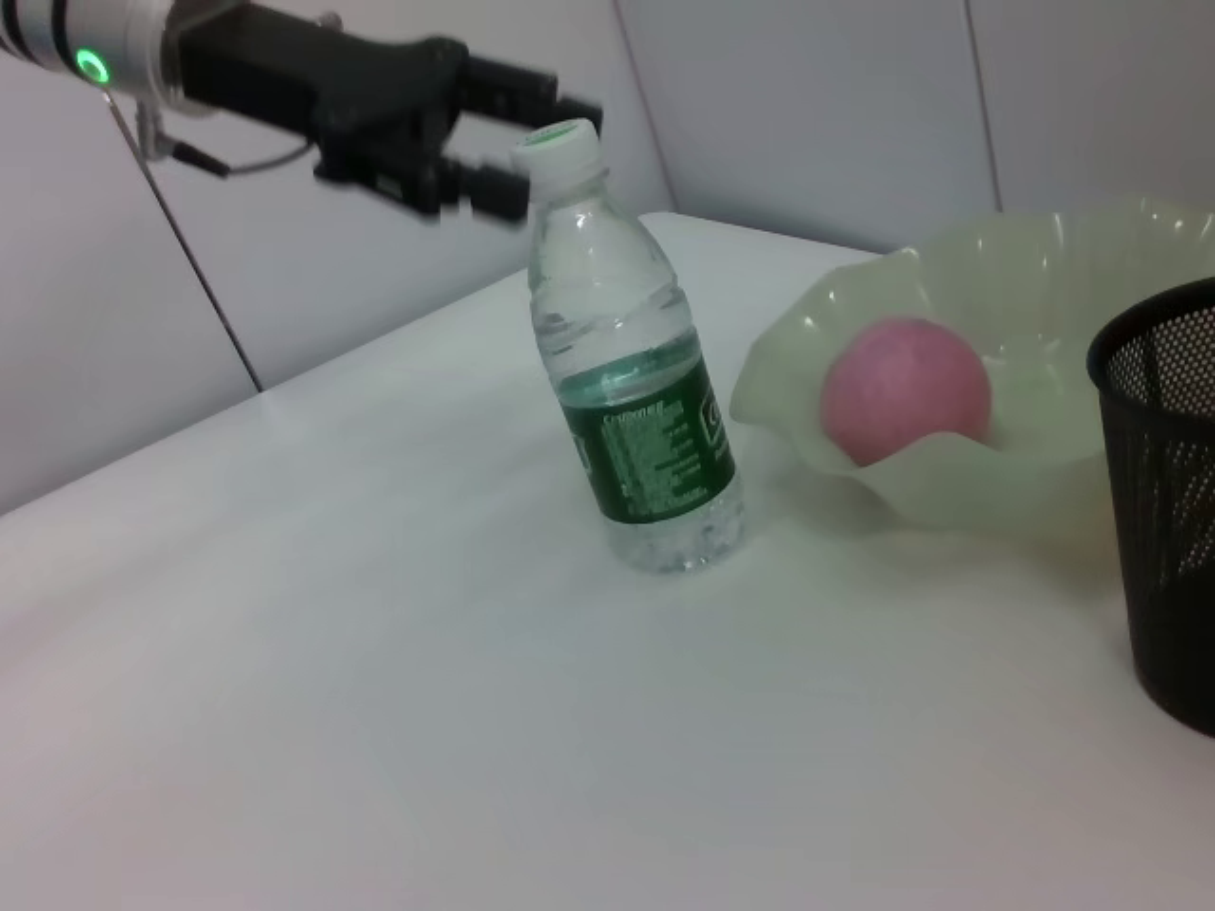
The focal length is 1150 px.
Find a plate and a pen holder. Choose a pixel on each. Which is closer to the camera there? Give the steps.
Plate: pixel (1064, 285), depth ≈ 52.0 cm
Pen holder: pixel (1168, 515), depth ≈ 28.9 cm
Depths: 28.9 < 52.0
Closer: pen holder
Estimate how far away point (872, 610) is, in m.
0.407
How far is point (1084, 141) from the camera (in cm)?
53.5
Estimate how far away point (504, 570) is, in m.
0.509
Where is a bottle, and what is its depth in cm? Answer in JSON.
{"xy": [636, 399], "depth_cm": 42.6}
